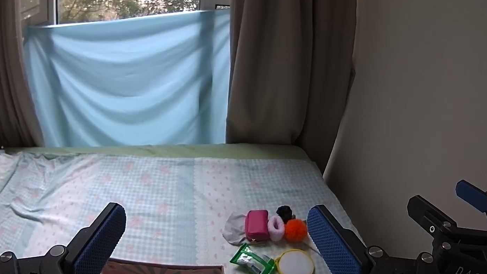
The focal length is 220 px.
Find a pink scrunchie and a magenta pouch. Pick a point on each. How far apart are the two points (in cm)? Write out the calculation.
Pink scrunchie: pixel (276, 227), depth ~ 60.5 cm
Magenta pouch: pixel (257, 218), depth ~ 63.3 cm
Difference in the image plane ~ 6.3 cm
Depth difference = 63.3 - 60.5 = 2.8 cm
Total distance = sqrt(difference in the image plane**2 + depth difference**2) = sqrt(6.3**2 + 2.8**2) = 6.9 cm
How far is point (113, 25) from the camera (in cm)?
88.2
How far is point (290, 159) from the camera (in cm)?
94.5
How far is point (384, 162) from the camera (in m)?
0.65
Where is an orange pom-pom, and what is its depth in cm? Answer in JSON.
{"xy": [296, 229], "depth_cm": 57.0}
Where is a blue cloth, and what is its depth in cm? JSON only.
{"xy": [144, 80], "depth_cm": 105.7}
